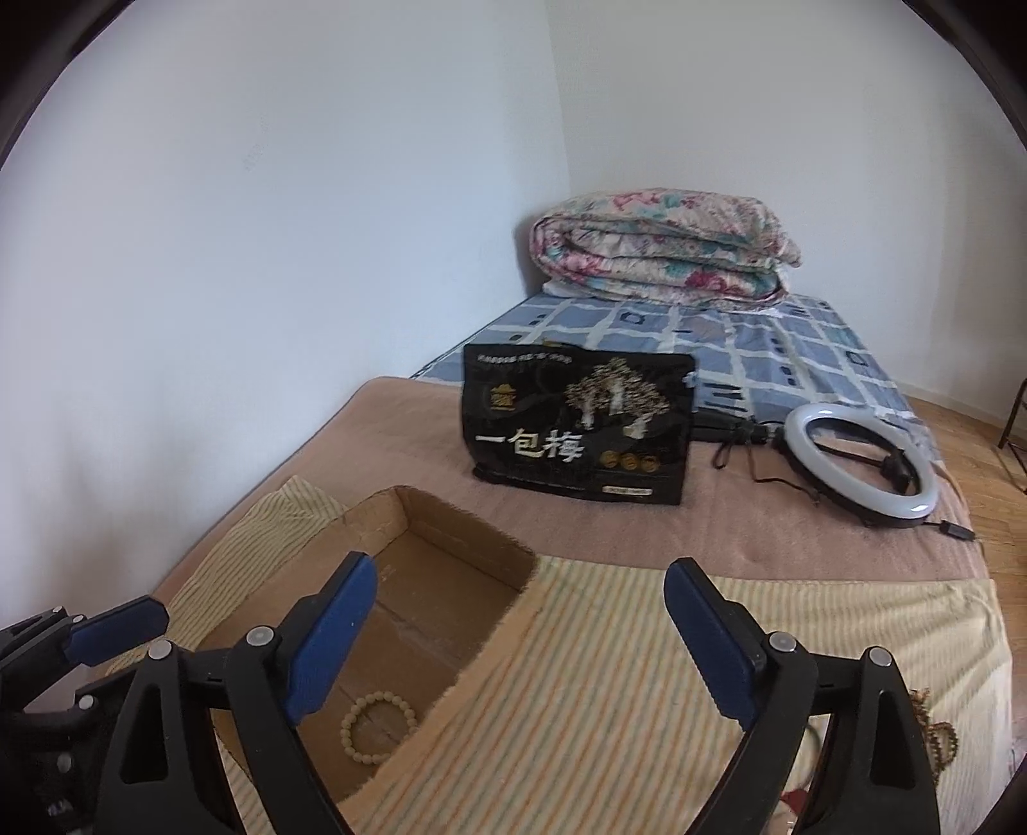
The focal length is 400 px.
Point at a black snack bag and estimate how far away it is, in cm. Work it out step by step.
Location: (554, 419)
Edge pixels: (462, 413), (689, 431)
Size in the image = √((689 − 462)² + (431 − 413)²) = 228 px
True size ≈ 22.9 cm
Depth = focal length × true size / size in the image = 400 × 22.9 / 228 = 40.2 cm
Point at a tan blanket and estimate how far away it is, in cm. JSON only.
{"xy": [397, 433], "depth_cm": 54.2}
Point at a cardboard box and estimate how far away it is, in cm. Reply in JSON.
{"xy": [450, 575], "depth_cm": 33.0}
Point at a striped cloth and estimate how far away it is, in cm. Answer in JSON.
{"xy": [594, 726], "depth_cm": 21.5}
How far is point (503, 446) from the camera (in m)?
0.413
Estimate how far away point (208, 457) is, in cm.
40.9
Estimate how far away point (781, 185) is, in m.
0.936
